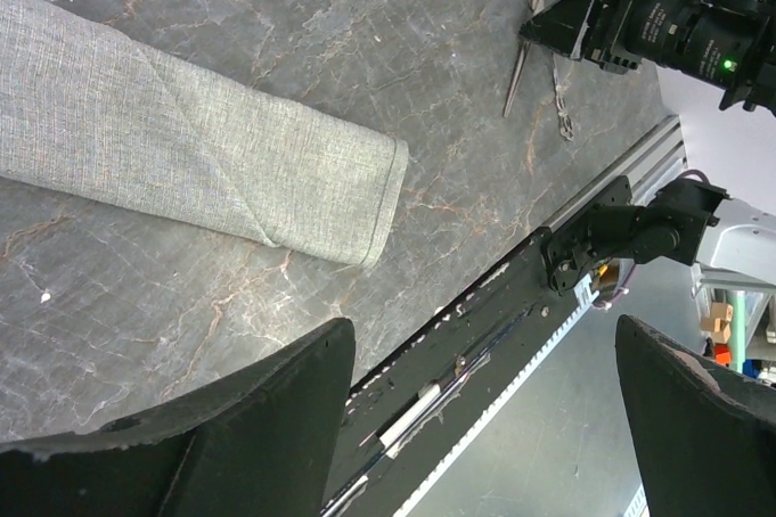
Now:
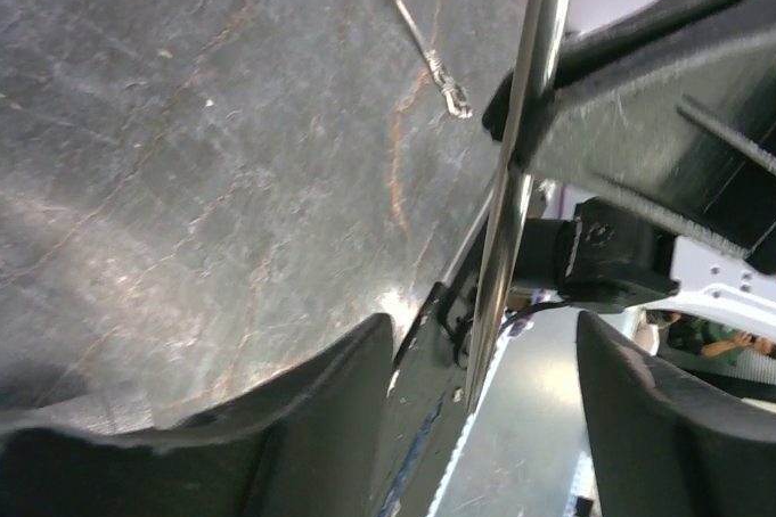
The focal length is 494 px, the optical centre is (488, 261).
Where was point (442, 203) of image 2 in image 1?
[558, 173]
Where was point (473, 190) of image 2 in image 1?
[580, 178]
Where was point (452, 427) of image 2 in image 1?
[536, 337]
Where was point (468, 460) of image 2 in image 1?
[543, 377]
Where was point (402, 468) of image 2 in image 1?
[497, 336]
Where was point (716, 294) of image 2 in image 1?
[752, 257]
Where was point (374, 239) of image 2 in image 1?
[512, 169]
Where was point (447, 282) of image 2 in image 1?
[552, 228]
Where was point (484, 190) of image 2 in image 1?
[588, 183]
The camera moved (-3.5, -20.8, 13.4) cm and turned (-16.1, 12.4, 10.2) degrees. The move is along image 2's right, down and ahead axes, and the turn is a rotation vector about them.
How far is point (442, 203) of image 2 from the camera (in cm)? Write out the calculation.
In image 1: (558, 173)
Lens distortion: small
With the camera's turn undone = (558, 173) rotated by (16.1, -12.4, -10.2) degrees = (420, 16)
Parallax in y = 16 - 203 = -187 px
Pixels from centre = 16 - 261 = -245 px
Depth = (focal length * move down - pixels from centre * move ahead) / parallax = (494 * (-20.8) - (-245) * 13.4) / (-187) = (-10275.2 - (-3283)) / (-187) = -6992.2 / (-187) = 37.4 cm
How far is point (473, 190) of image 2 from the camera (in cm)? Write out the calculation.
In image 1: (580, 178)
Lens distortion: small
With the camera's turn undone = (580, 178) rotated by (16.1, -12.4, -10.2) degrees = (445, 20)
Parallax in y = 20 - 190 = -170 px
Pixels from centre = 20 - 261 = -241 px
Depth = (focal length * move down - pixels from centre * move ahead) / parallax = (494 * (-20.8) - (-241) * 13.4) / (-170) = (-10275.2 - (-3229.4)) / (-170) = -7045.8 / (-170) = 41.4 cm
